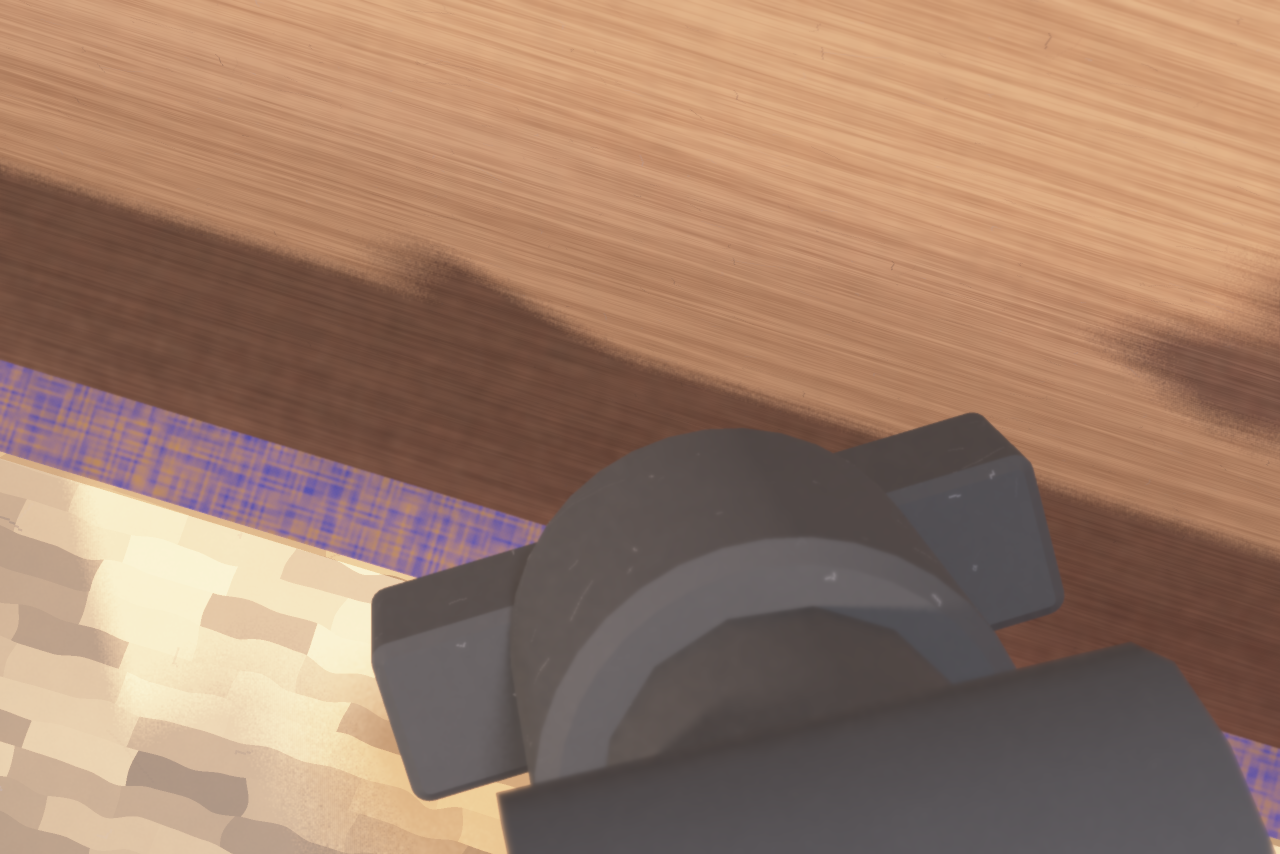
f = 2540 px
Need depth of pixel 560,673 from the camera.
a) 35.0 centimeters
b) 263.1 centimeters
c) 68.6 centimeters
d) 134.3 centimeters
a
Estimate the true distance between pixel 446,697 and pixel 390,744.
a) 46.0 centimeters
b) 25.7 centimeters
b
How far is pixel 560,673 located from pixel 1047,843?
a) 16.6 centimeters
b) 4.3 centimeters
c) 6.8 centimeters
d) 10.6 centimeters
d
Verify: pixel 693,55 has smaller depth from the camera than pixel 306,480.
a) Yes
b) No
a
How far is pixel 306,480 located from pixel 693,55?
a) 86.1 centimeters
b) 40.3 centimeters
a
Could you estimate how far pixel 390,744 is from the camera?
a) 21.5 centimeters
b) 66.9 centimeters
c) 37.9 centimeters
b
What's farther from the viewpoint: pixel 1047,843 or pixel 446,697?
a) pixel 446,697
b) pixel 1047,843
a
